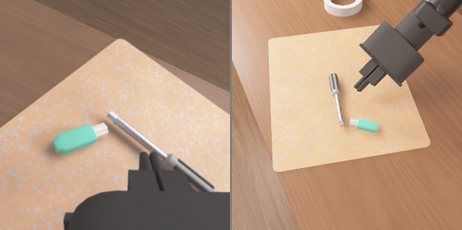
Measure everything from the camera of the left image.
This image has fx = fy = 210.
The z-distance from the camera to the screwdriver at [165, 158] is 215 mm.
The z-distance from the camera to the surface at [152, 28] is 1781 mm.
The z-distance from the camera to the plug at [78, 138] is 197 mm.
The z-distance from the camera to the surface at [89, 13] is 1622 mm.
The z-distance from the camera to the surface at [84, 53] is 277 mm.
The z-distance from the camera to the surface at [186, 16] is 2082 mm.
